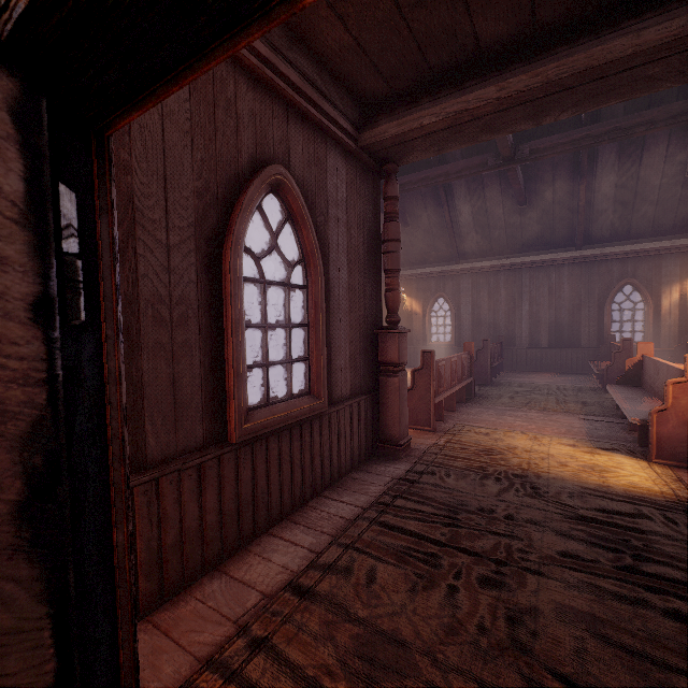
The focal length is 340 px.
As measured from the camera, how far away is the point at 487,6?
2859 mm

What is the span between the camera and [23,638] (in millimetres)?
642

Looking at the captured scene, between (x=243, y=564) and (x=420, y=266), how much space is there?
13704 millimetres

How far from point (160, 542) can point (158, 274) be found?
1655mm

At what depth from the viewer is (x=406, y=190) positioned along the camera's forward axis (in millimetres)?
9602

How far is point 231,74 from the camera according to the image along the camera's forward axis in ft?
8.54

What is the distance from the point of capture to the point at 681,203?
977cm

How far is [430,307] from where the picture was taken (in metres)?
14.4

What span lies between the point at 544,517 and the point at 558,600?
98cm

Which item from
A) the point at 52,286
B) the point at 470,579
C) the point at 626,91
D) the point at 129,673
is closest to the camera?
the point at 52,286

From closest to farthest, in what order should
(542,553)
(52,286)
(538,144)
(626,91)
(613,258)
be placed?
(52,286)
(542,553)
(626,91)
(538,144)
(613,258)

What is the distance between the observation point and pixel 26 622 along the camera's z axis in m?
0.65

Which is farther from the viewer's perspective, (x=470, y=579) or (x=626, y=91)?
(x=626, y=91)

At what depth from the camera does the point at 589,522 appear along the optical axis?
285cm

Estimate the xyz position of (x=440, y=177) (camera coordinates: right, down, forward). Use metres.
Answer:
(2.52, -4.35, 9.01)

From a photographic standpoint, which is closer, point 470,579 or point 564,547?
point 470,579

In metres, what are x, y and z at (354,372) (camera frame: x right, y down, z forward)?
(0.12, 0.35, 4.17)

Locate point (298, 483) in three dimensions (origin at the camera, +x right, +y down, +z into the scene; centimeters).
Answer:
(-43, 131, 323)

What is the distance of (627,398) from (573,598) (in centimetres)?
449

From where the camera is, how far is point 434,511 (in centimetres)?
309

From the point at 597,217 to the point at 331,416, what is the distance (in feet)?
38.6

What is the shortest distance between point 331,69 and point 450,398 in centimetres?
552

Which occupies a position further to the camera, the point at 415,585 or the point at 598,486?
the point at 598,486
